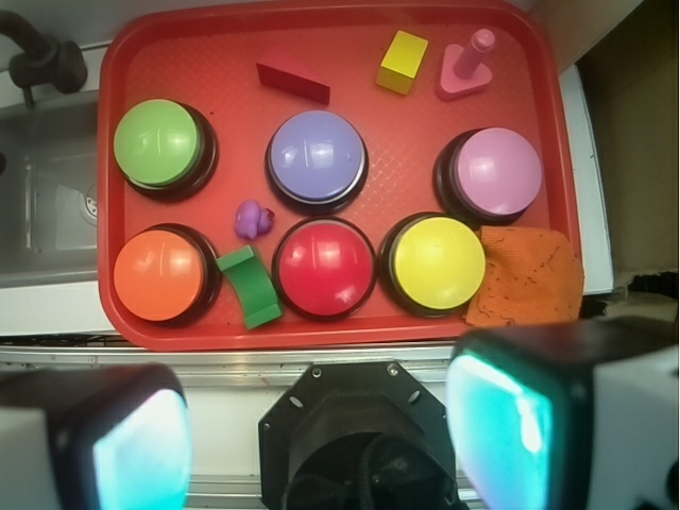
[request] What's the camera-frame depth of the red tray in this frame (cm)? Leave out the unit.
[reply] 31.0
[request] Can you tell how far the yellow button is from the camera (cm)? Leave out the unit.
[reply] 26.7
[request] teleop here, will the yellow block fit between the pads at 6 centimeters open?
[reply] yes
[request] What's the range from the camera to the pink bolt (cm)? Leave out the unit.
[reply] 28.2
